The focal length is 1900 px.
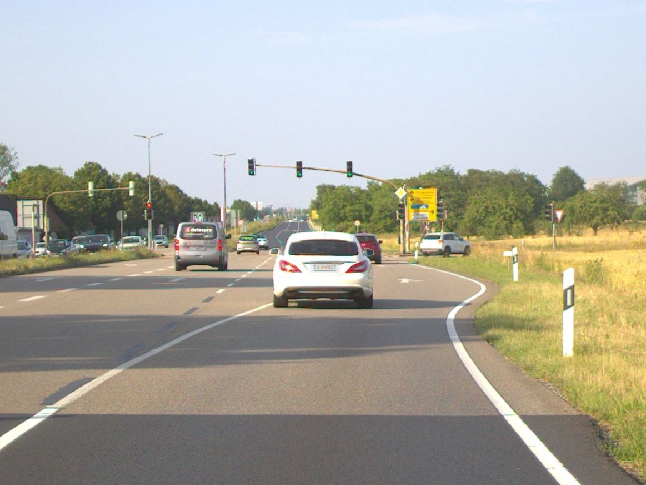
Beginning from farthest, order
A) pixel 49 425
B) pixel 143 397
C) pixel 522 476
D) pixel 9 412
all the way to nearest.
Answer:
pixel 143 397 > pixel 9 412 > pixel 49 425 > pixel 522 476

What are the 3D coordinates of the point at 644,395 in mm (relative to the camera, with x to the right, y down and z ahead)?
(2836, 1339, 16730)

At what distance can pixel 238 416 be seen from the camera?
15.4 m

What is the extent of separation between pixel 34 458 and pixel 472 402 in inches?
206

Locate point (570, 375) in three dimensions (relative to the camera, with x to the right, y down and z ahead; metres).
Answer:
(2.48, 1.32, 19.00)

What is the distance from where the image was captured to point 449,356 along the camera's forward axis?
2258 cm

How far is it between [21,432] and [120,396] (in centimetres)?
294

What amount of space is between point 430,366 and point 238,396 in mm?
4392

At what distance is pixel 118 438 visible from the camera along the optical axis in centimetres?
1366

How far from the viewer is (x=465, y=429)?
1441cm

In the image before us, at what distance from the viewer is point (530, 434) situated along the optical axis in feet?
46.0

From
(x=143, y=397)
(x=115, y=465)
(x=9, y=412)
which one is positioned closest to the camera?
(x=115, y=465)

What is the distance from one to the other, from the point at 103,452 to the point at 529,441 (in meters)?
3.03

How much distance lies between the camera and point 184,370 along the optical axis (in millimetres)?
19994

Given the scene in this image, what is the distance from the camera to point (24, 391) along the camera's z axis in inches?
683

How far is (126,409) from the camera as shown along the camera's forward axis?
1583 centimetres

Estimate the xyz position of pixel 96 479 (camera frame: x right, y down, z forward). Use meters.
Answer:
(-1.36, 1.41, 11.43)

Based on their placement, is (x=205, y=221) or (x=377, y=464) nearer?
(x=377, y=464)

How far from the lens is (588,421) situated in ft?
48.7

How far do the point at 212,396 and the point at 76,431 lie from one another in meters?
2.99

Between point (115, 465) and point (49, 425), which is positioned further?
point (49, 425)

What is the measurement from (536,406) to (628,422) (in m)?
1.65
